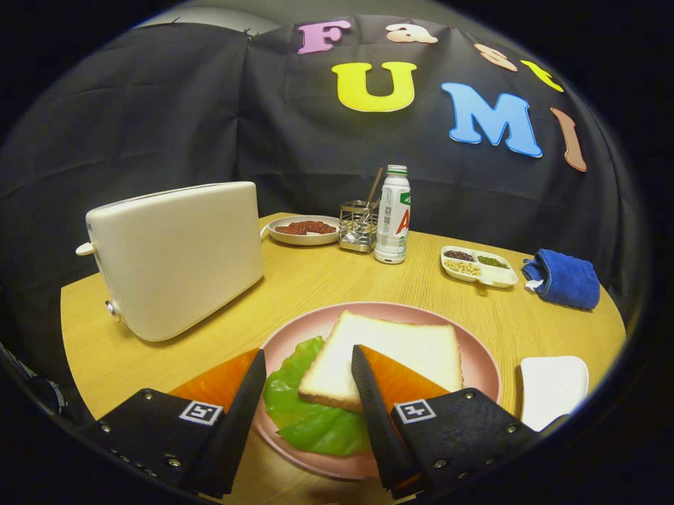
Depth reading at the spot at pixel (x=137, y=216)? 13.9 centimeters
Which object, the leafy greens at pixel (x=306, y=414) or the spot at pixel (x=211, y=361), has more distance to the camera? the spot at pixel (x=211, y=361)
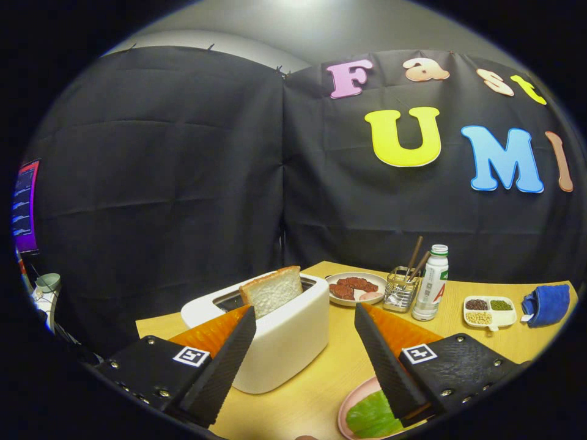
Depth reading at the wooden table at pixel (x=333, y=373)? 22.5 centimeters
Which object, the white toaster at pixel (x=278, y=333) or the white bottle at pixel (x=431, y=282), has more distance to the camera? the white bottle
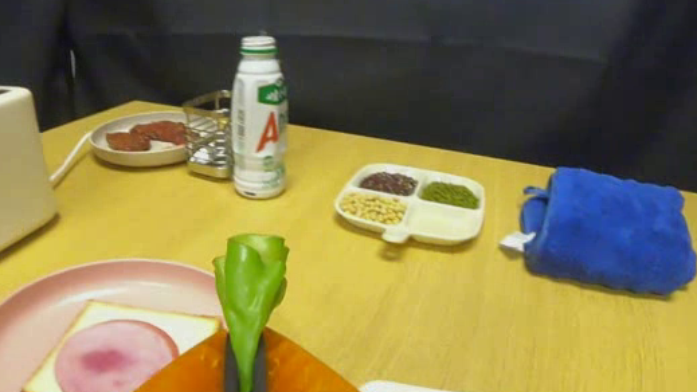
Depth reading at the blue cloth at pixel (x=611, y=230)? 36.5 centimeters
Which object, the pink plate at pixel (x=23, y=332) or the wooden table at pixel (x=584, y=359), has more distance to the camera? the wooden table
